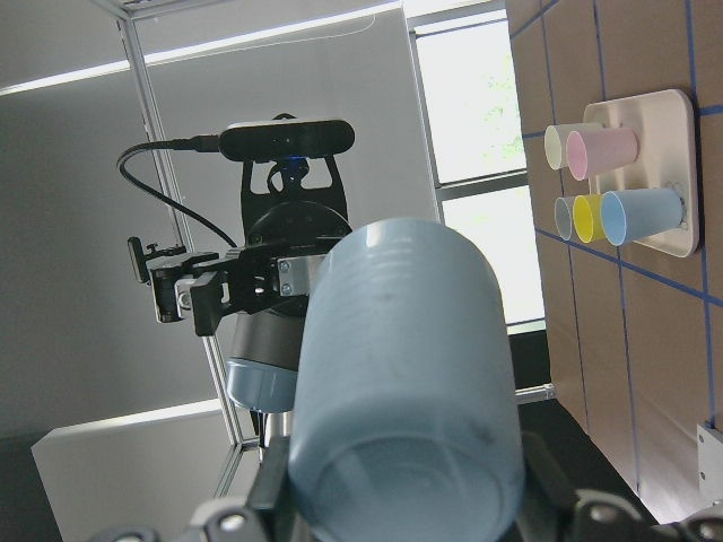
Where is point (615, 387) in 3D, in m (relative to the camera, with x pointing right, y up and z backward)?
(0.500, -0.244, -1.057)

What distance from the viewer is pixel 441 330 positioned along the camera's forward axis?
128 mm

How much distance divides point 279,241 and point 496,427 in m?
0.21

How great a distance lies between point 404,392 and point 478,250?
70mm

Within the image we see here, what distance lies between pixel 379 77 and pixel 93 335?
187.1cm

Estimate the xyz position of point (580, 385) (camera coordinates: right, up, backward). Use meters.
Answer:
(0.518, -0.289, -1.276)

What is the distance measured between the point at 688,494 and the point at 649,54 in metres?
0.68

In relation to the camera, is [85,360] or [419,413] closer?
[419,413]

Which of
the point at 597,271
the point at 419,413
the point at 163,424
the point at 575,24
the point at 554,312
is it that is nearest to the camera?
the point at 419,413

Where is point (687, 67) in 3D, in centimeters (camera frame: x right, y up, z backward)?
(38.9, 24.5, -63.3)

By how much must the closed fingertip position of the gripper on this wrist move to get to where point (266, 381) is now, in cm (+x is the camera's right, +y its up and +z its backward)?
(-10.0, -3.9, -29.5)

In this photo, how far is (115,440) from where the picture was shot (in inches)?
103.35

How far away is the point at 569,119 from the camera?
1028 mm

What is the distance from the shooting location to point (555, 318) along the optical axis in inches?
53.93

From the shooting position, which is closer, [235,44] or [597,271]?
[597,271]

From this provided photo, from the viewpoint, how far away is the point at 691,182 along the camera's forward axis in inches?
26.13

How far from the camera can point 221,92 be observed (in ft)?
7.87

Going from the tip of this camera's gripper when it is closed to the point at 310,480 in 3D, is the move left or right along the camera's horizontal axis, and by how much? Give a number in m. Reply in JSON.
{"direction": "left", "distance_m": 0.024}

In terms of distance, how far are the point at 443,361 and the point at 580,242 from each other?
106.4 cm

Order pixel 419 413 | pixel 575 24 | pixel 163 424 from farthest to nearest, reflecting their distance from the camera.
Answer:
pixel 163 424, pixel 575 24, pixel 419 413

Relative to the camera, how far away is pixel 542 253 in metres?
1.36

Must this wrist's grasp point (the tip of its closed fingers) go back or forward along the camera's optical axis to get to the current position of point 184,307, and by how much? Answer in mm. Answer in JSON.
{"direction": "forward", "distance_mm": 70}

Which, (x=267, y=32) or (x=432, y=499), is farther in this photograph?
(x=267, y=32)

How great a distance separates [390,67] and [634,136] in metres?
1.76

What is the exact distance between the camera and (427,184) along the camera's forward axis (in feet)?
8.11

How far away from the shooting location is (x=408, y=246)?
0.15m

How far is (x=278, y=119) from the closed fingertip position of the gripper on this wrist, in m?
0.26
